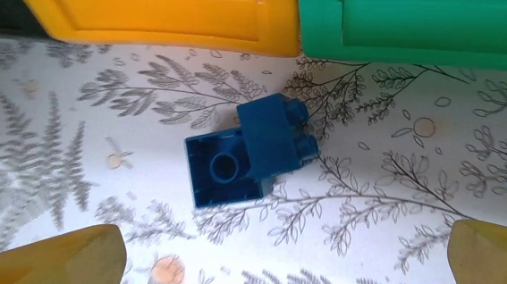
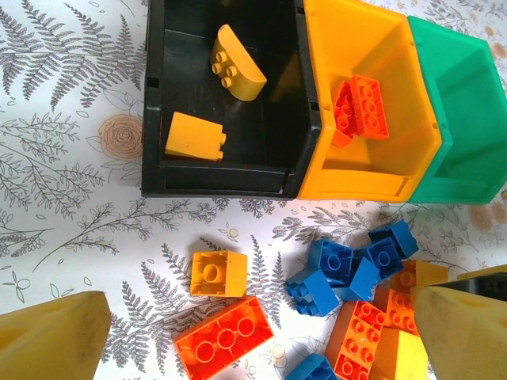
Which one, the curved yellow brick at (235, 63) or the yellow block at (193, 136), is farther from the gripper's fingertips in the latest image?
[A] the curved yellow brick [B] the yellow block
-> A
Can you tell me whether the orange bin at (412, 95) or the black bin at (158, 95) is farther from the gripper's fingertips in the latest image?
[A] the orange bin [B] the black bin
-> A
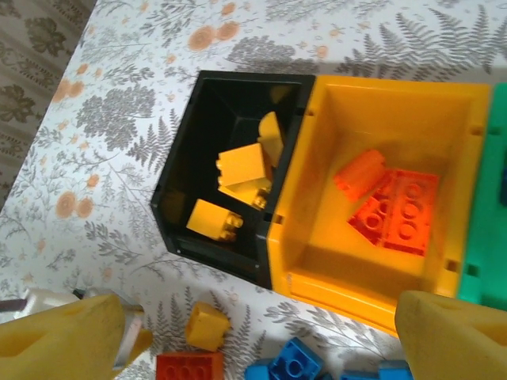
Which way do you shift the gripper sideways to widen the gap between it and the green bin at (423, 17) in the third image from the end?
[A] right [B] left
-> B
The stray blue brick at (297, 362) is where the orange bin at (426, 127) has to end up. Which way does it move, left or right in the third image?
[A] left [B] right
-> A
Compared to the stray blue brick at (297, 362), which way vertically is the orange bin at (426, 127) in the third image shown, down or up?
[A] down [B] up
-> B
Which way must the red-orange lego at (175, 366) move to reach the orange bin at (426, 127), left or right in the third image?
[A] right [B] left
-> A
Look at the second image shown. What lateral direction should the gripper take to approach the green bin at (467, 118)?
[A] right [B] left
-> A
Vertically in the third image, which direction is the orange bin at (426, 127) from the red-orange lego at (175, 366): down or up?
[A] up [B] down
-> A
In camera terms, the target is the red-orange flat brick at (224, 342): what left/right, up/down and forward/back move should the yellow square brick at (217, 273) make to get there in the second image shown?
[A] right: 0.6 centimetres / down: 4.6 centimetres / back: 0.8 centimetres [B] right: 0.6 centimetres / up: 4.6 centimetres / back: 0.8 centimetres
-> A
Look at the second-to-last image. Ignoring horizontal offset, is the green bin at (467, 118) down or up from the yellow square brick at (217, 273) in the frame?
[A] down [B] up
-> B
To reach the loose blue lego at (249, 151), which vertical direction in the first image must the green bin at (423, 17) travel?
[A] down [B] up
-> A
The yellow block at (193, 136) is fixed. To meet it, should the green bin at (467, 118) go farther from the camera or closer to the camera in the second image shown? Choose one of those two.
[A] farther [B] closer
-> B
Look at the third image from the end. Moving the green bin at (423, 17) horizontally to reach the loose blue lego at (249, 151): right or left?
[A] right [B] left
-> B
